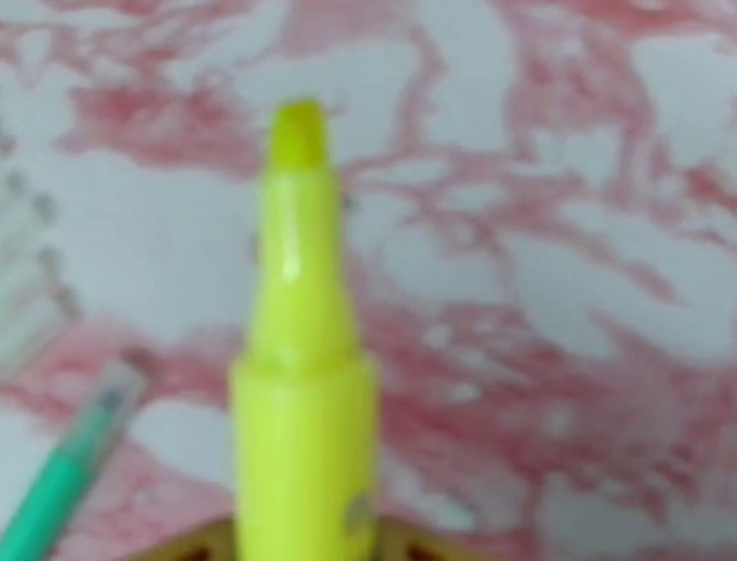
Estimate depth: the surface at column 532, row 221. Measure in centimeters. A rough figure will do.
22 cm.
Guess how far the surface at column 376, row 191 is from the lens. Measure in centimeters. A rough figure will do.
23 cm.
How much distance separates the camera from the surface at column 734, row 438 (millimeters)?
192 mm.
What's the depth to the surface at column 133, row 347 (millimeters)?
219 mm.
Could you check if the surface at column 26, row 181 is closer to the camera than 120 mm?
No.
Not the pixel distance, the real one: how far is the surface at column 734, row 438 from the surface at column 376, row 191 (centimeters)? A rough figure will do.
15 cm.
